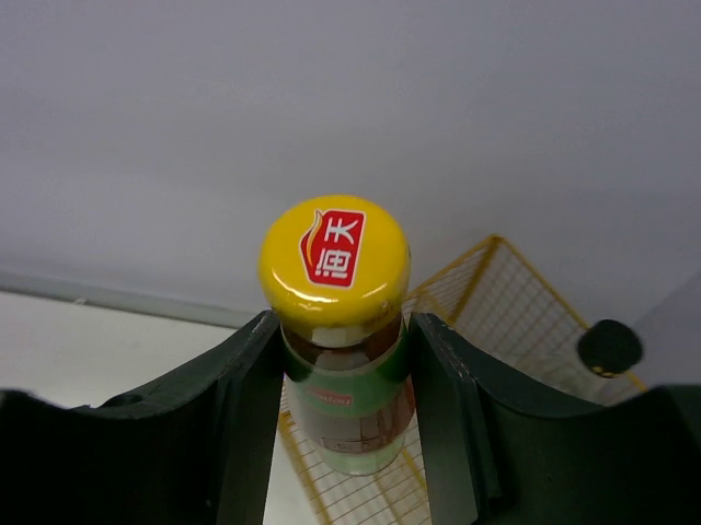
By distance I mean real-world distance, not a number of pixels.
How distant is the point at x=513, y=323 from the point at x=485, y=86?
The direct distance between the point at x=485, y=86 and the point at x=513, y=323 works out to 28.7 centimetres.
Depth estimate for the point at x=647, y=125, please.
The distance from the camera to the point at x=647, y=125 comes out to 31.3 centimetres.
I'd like the distance from the camera to the point at x=648, y=317.
The point at x=648, y=317 has a depth from the camera of 47.9 centimetres.
Which of the two, the point at x=624, y=316 or the point at x=656, y=505, is further from the camera?
Of the point at x=624, y=316 and the point at x=656, y=505, the one sitting further away is the point at x=624, y=316.
Compute the depth of the point at x=485, y=86 in camera coordinates.
From where the picture was taken, the point at x=485, y=86 is about 30.8 centimetres away.
Looking at this photo, what's the depth of the point at x=513, y=323?
The point at x=513, y=323 appears at a camera distance of 49.5 centimetres.
